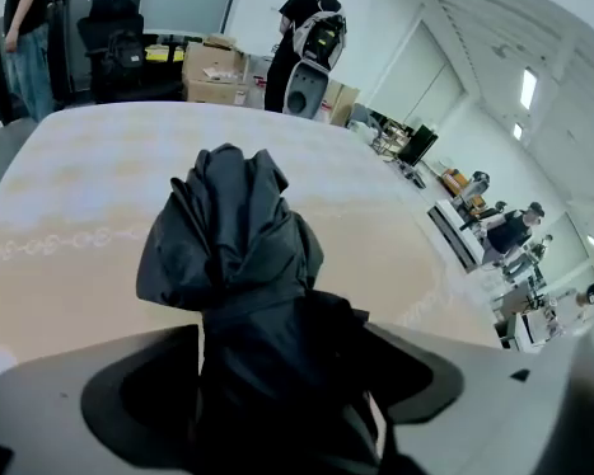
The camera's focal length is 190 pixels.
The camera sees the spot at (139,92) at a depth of 29.9 in.
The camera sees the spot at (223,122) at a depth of 11.1 in.
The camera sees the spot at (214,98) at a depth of 44.5 in.
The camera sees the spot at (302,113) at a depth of 50.1 in.
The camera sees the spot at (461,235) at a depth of 49.3 in.
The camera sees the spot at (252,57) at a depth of 46.7 in.
